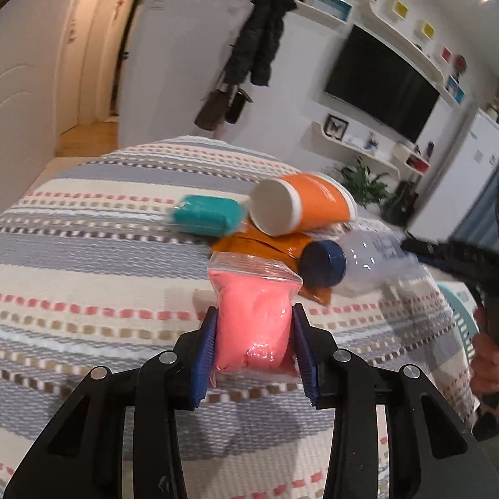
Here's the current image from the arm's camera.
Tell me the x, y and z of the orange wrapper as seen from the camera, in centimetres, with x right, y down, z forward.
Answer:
[1.1, -0.7, 20.8]
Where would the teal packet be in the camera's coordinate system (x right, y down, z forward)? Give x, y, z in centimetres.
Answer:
[-3.9, -3.0, 18.3]
